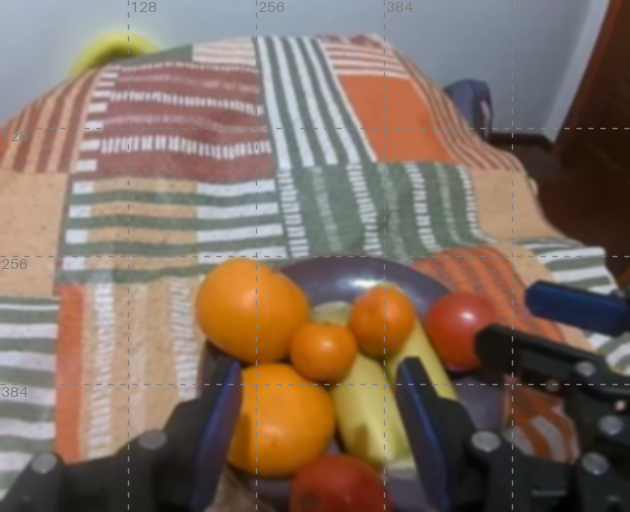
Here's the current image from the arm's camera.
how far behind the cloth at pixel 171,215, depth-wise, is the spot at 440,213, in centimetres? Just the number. 7.0
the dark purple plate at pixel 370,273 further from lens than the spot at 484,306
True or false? True.
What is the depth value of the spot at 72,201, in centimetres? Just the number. 28.2
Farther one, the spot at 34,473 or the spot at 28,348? spot at 28,348
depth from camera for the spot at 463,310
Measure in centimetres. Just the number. 21.4
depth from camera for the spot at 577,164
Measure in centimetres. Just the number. 170.4
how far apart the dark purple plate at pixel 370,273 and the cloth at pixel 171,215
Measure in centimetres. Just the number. 17.7
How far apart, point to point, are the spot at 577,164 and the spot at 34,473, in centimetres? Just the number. 229.1
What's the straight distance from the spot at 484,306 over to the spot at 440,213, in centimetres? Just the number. 18.6
